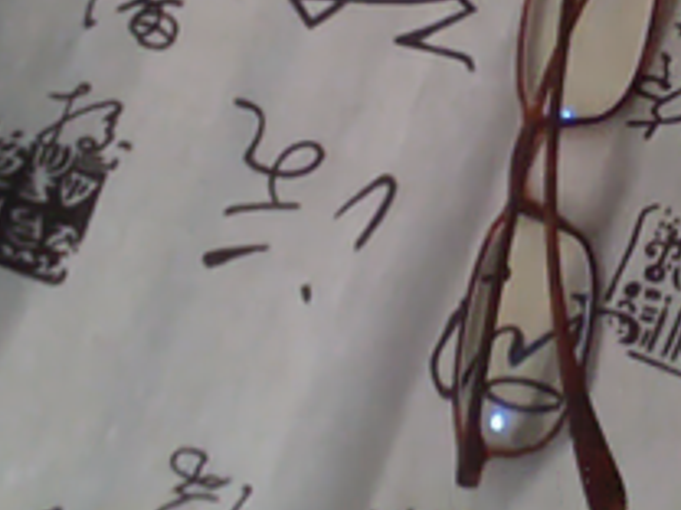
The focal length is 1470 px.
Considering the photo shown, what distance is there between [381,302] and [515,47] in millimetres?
58

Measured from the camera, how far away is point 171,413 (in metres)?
0.314

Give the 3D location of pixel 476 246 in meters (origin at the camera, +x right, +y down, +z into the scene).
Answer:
(0.027, -0.001, 0.299)

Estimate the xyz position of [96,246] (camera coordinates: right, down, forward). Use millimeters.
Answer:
(-49, -2, 314)

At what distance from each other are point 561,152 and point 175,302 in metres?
0.084

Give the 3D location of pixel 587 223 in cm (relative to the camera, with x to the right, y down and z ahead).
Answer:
(4.9, -0.6, 29.4)

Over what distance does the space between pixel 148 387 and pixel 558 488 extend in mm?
86

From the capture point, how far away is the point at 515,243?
0.975ft

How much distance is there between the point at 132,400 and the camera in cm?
31.6

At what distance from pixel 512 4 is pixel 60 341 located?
0.115 meters

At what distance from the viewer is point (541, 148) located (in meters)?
0.294

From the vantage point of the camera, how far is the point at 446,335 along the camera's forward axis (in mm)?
302

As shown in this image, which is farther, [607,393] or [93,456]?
[93,456]

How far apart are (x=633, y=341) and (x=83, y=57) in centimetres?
12.5

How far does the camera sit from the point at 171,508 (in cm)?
31.6

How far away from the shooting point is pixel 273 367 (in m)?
0.309

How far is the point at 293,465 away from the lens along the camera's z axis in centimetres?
31.0

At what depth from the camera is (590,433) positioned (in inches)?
11.75
